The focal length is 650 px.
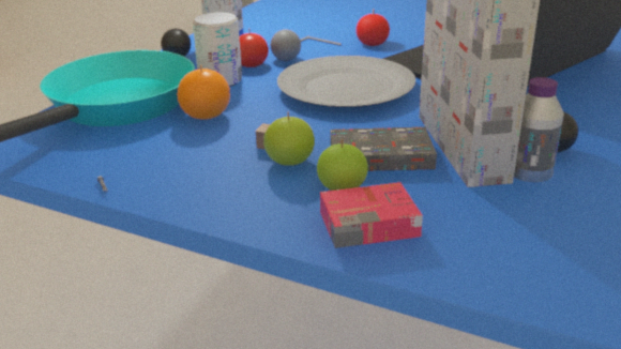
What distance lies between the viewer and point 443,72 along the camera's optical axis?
2.687 feet

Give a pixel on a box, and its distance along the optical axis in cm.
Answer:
(390, 147), 81.8 cm

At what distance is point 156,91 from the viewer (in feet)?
3.437

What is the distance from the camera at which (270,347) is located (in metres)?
1.829

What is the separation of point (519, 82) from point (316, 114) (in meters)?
0.334

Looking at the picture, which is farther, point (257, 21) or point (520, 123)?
point (257, 21)

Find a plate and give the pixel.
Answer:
(346, 80)

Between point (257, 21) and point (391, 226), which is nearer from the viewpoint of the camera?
point (391, 226)

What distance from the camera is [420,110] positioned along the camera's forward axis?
937mm

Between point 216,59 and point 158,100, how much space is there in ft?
0.464

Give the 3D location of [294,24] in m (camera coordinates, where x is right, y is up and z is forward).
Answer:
(-0.033, 0.322, 1.373)

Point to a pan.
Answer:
[102,88]

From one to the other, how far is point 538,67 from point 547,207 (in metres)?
0.359

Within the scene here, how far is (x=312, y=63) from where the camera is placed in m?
1.110

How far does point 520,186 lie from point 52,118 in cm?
61.2

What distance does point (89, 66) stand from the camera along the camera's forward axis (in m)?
1.081

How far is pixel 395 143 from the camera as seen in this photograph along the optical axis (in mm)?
826

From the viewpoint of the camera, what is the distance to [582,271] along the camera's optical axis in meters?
0.636

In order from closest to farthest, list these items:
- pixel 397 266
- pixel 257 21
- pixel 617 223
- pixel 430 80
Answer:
pixel 397 266
pixel 617 223
pixel 430 80
pixel 257 21

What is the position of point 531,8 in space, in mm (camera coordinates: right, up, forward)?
(228, 172, 674)
